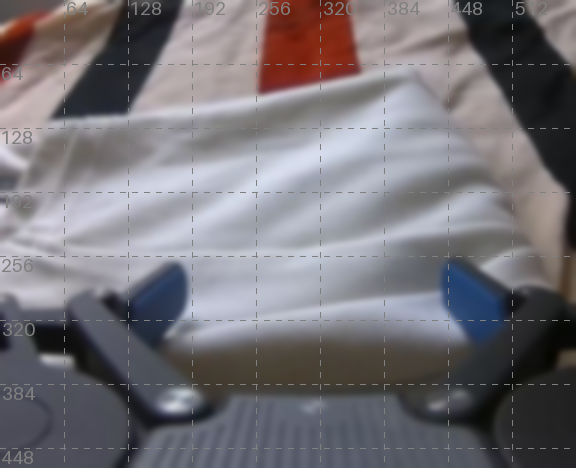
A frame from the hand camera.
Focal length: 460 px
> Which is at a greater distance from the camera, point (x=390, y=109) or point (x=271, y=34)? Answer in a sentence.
Point (x=271, y=34) sits farther back.
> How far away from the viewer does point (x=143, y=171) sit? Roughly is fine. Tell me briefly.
Estimated at 0.26 meters.
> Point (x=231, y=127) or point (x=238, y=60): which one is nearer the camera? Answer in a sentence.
Point (x=231, y=127) is the nearer one.
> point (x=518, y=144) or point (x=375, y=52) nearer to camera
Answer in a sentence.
Point (x=518, y=144) is nearer.
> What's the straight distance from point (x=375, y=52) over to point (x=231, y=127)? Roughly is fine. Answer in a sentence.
That's roughly 0.20 meters.
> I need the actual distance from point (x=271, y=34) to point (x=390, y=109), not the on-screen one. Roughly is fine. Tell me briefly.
Straight line: 0.25 meters.
